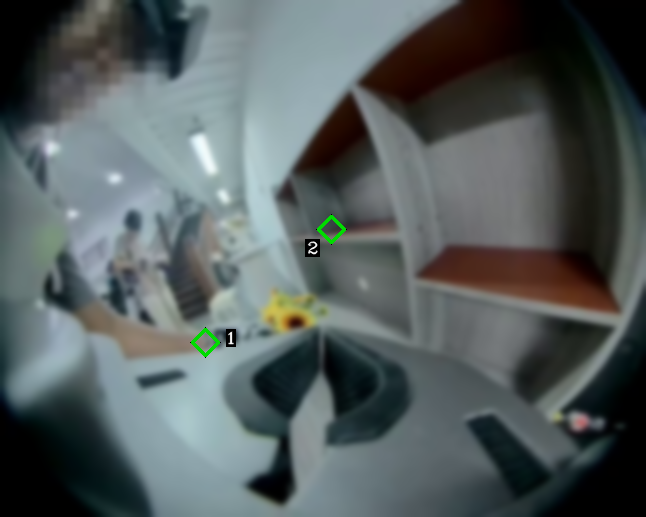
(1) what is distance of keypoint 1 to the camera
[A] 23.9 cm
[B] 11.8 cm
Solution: [A]
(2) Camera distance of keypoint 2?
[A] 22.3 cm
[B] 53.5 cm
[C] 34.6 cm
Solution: [C]
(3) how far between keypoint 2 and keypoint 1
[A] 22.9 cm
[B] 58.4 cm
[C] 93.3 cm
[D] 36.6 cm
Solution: [D]
